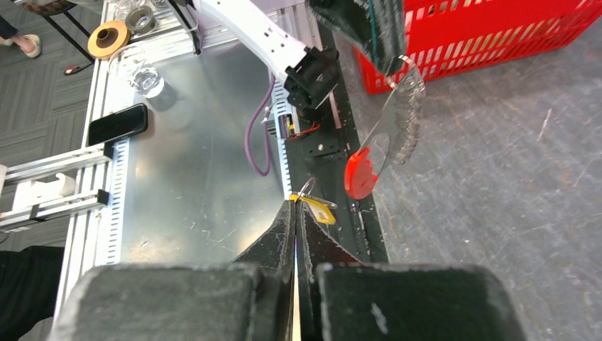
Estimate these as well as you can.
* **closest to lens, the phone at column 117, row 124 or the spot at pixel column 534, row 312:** the spot at pixel column 534, row 312
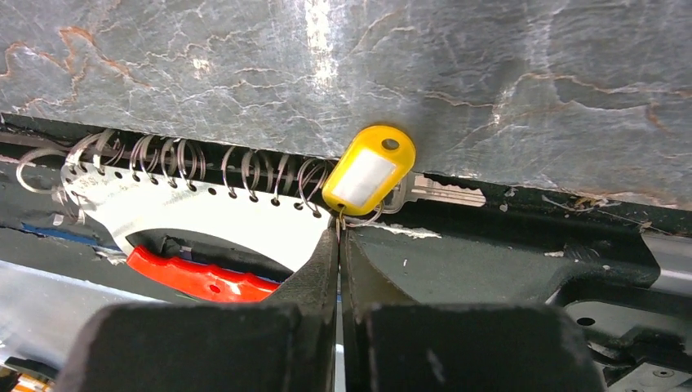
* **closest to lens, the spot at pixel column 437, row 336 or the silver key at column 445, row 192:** the spot at pixel column 437, row 336
